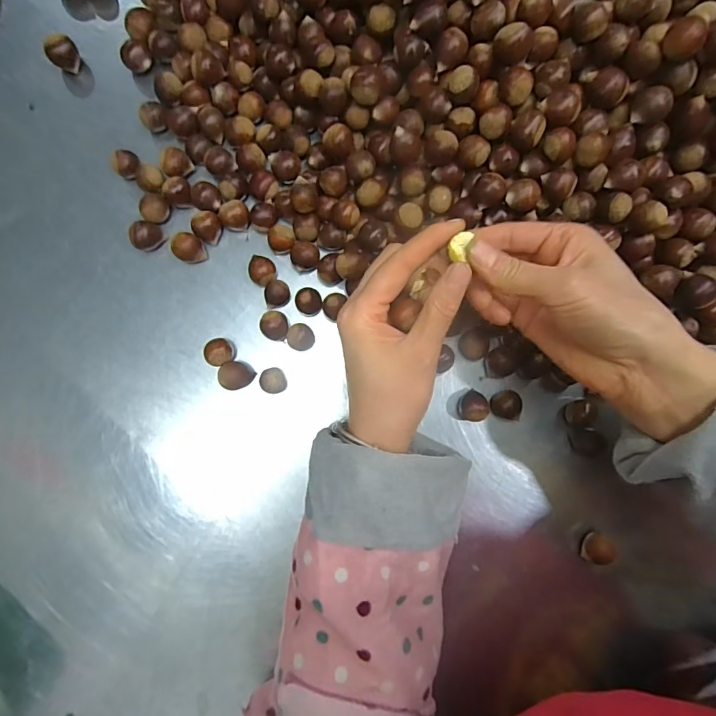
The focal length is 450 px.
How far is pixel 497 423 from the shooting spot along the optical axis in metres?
0.362

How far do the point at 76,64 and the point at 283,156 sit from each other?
0.188 meters

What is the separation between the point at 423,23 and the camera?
11.96 inches

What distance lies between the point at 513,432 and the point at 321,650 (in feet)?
0.685

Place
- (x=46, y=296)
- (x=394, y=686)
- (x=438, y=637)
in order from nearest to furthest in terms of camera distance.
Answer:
1. (x=394, y=686)
2. (x=438, y=637)
3. (x=46, y=296)

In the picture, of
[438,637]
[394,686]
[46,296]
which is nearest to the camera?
[394,686]

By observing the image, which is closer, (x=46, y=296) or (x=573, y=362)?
(x=573, y=362)

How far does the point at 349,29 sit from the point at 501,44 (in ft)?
0.357

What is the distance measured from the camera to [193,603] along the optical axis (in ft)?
1.137

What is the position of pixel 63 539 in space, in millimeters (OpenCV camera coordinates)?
(-228, 140, 344)

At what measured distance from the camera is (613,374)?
0.260m

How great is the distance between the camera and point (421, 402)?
283mm

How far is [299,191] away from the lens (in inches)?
12.93

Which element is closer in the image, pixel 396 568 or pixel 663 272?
pixel 396 568

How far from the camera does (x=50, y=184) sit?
1.157 ft

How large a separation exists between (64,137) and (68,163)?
0.022m

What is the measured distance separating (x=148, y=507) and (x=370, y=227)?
275 mm

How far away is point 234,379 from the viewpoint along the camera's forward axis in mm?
339

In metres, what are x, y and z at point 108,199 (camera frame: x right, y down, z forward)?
(-0.200, -0.128, 0.355)

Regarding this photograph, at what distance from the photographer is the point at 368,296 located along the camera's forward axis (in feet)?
0.883

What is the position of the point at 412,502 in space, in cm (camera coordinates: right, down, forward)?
(3.4, 9.1, 28.4)

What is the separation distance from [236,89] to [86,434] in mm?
298

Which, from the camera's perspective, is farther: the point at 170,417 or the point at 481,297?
the point at 170,417
